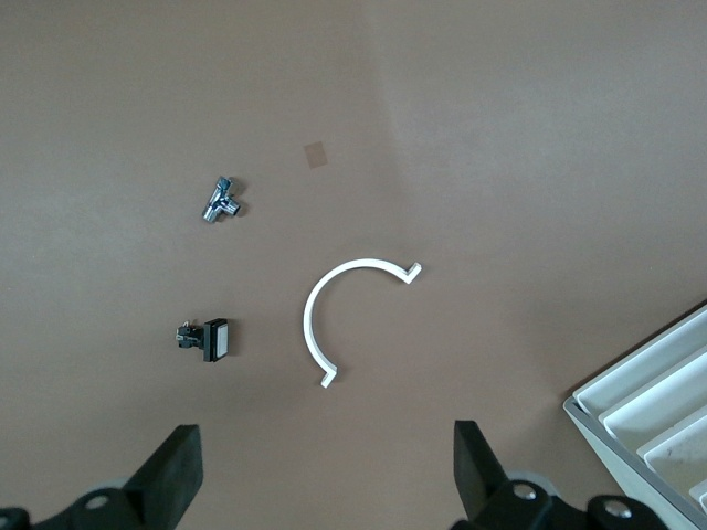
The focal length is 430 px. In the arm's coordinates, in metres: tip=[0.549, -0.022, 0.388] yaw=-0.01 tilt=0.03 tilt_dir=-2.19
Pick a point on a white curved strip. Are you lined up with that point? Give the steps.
White curved strip: pixel (403, 275)
Spot straight below the gripper: (354, 283)
Error right in the picture ≈ 0.061 m
Error up in the picture ≈ 0.013 m
Picture right, in the arm's axes = (cos(yaw), sin(yaw)) = (cos(-0.01), sin(-0.01)) = (1.000, -0.010)
Picture up, in the arm's axes = (-sin(yaw), cos(yaw)) = (0.010, 1.000)
Move = error right × picture right + error up × picture up = 0.061 × (1.000, -0.010) + 0.013 × (0.010, 1.000) = (0.061, 0.012) m
Target = tip + move = (0.549, -0.022) + (0.061, 0.012) = (0.610, -0.010) m
Length of the move = √(0.061² + 0.012²) = 0.062 m
Lined up (within 0.02 m)? 0.062 ≥ 0.02, so no
